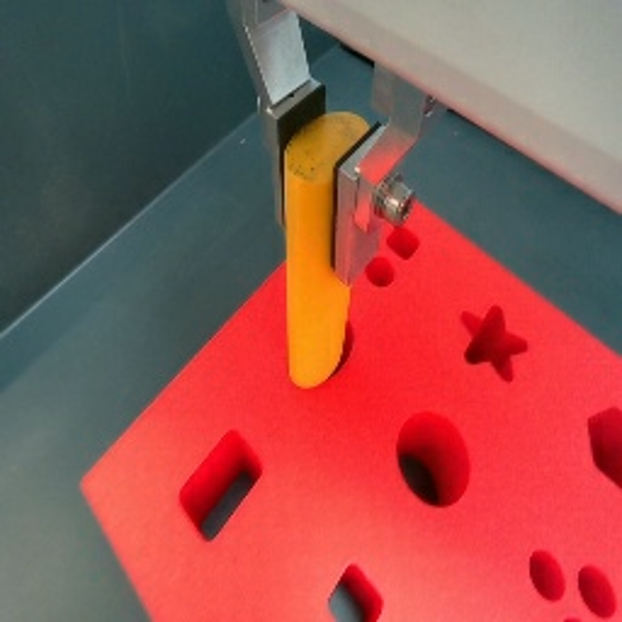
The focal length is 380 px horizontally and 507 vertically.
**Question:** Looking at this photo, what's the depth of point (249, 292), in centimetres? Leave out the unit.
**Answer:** 28.6

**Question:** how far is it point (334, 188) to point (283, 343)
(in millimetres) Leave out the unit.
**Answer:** 98

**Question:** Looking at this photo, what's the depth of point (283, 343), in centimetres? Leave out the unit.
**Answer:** 21.0

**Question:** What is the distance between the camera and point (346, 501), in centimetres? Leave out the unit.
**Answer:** 17.3

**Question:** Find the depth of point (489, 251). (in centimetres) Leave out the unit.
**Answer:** 30.8

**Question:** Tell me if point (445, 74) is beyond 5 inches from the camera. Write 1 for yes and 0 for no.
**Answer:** 0

